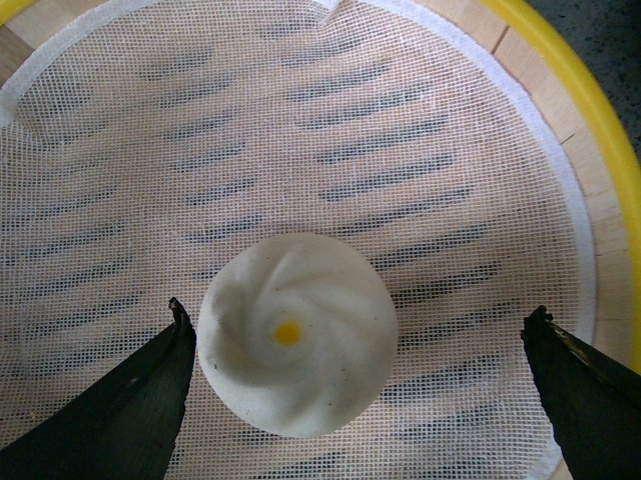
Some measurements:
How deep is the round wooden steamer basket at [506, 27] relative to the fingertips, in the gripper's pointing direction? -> Looks like 0.052 m.
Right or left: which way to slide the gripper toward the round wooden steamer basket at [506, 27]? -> Right, I think.
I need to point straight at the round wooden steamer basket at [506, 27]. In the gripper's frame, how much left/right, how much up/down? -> It's 0.045 m to the right and 0.067 m up in the gripper's frame.
